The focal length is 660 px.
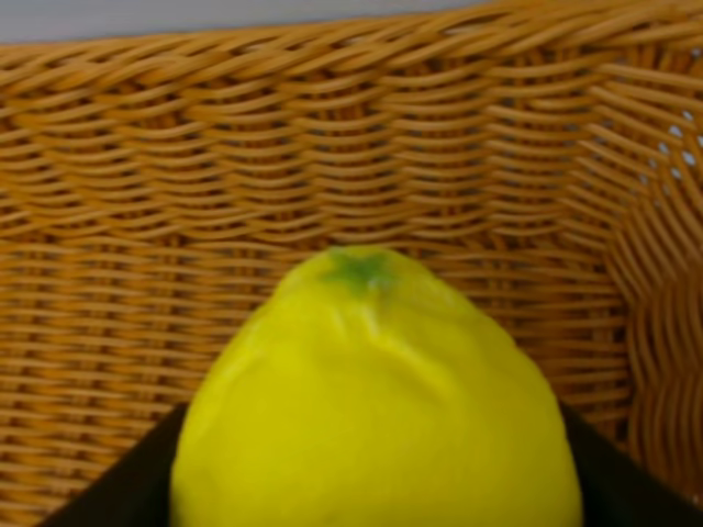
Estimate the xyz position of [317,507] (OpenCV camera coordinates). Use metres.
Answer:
(-0.004, 0.027, 0.076)

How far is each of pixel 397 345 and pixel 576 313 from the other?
10.6cm

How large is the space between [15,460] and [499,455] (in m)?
0.17

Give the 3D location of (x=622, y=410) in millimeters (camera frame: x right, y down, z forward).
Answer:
(68, 35, 168)

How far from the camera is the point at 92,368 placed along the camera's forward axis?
0.20m

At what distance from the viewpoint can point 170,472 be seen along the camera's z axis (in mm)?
95

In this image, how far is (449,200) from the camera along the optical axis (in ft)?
0.57

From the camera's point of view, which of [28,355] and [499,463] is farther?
[28,355]

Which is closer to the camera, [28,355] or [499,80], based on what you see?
[499,80]

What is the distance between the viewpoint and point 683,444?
14.8cm

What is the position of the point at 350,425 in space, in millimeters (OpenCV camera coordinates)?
(0, 19, 79)

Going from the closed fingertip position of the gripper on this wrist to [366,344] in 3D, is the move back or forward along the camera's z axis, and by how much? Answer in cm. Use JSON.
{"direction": "back", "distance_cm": 3.4}

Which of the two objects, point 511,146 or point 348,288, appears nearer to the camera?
point 348,288

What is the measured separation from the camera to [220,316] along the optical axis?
19.4 centimetres

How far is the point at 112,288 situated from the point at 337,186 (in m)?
0.08

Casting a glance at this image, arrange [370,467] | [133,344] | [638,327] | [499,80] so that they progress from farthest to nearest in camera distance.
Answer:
1. [133,344]
2. [638,327]
3. [499,80]
4. [370,467]

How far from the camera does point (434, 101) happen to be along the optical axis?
0.493ft

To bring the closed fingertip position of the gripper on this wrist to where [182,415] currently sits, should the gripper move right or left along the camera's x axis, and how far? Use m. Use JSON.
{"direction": "left", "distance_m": 0.032}

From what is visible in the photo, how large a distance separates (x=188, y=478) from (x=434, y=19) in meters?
0.10

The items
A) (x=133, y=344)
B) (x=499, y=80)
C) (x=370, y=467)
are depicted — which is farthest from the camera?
(x=133, y=344)

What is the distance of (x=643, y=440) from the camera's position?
0.531 ft

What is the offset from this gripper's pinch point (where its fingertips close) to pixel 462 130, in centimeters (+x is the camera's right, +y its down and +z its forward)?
(2.2, -6.3, 3.6)

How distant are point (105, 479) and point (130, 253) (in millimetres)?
124

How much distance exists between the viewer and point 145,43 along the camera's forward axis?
15.6 centimetres

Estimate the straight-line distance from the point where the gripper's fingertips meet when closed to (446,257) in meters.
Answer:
0.08

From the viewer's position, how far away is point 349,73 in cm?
14.7

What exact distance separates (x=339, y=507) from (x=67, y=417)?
0.15m
